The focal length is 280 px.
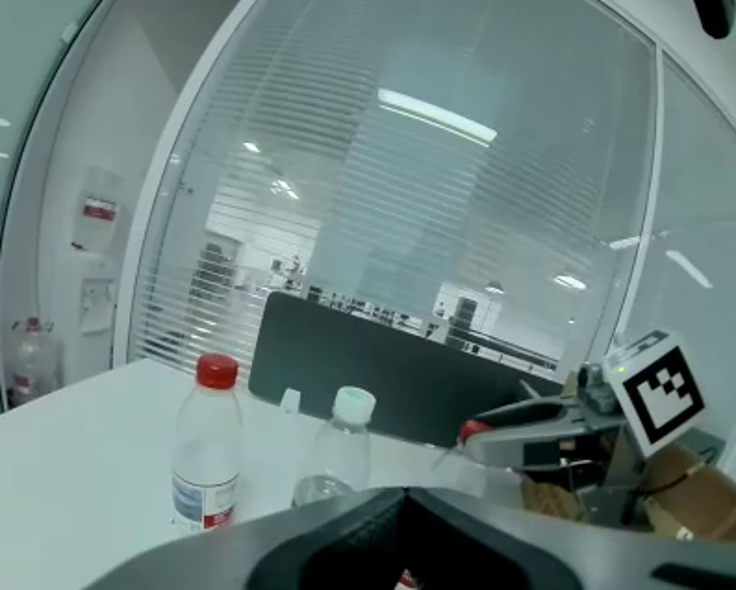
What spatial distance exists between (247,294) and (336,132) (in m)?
0.435

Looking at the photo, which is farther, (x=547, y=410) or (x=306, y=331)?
(x=306, y=331)

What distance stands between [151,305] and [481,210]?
0.859 m

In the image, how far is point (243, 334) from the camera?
0.648 meters

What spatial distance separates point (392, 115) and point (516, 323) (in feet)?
1.962

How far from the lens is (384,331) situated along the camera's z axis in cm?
58.4

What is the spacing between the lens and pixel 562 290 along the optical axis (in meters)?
0.631

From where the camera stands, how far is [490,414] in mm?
240

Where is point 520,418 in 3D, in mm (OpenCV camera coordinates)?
(150, 119, 232)

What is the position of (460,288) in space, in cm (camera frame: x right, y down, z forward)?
(22.1, -1.9, 65.1)

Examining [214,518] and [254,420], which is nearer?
[214,518]

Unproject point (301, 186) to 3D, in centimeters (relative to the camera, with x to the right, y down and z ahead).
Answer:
(-15.8, -25.8, 65.8)

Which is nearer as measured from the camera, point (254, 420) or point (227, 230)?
point (254, 420)

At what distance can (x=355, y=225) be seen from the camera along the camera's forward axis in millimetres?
659

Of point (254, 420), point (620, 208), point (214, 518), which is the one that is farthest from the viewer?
point (620, 208)

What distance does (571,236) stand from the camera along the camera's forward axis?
2.052ft

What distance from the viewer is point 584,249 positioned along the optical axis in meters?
0.622

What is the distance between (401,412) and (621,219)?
81.5cm

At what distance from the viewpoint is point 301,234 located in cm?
65.9

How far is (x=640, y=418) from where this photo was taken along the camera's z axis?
0.400 ft

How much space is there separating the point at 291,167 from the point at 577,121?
0.772m

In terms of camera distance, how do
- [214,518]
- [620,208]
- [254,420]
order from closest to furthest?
[214,518] → [254,420] → [620,208]

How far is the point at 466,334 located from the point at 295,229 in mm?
479
